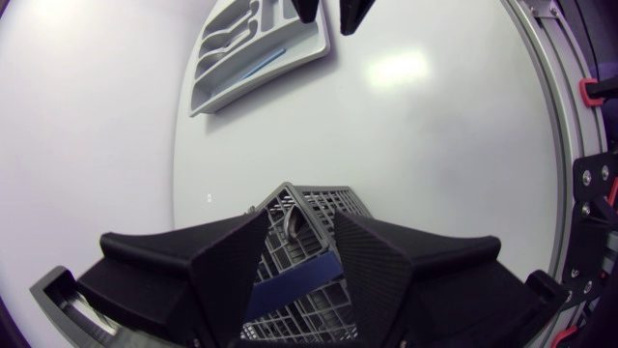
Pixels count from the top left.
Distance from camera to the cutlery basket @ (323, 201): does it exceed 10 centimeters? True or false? True
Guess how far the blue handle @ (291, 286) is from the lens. About 10.0 centimeters
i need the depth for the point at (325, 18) About 31.3 centimeters
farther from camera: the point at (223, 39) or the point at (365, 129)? The point at (223, 39)
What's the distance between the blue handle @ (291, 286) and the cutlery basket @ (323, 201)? About 9.7 centimeters
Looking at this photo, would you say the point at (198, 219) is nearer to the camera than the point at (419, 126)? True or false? False
